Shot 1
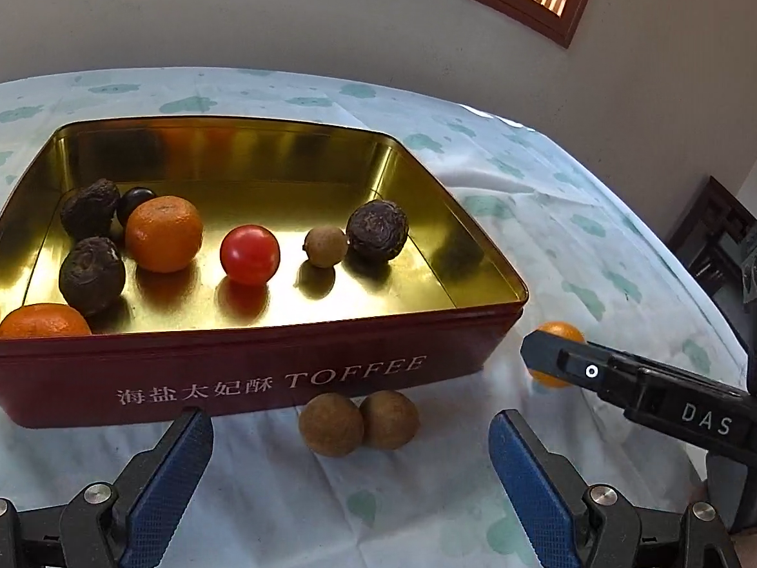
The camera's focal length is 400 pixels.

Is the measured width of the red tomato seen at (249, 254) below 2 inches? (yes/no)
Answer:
yes
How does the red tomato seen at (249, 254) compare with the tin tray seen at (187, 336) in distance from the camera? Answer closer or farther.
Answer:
farther
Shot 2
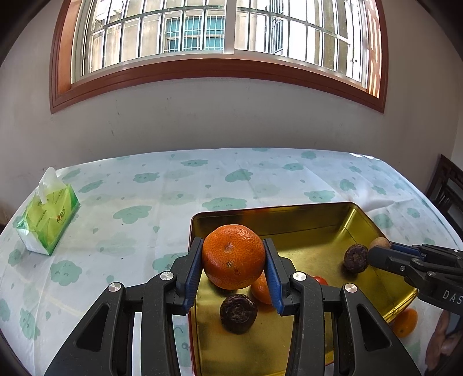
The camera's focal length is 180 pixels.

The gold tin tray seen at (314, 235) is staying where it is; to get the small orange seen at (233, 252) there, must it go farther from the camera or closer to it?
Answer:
farther
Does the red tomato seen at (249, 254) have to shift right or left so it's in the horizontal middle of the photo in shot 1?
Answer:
right
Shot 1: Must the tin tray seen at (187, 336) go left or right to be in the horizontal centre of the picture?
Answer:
right
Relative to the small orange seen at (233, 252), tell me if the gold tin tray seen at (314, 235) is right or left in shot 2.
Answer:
right
